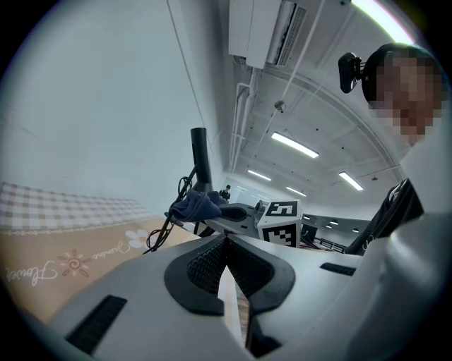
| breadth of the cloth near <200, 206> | 5.9 cm |
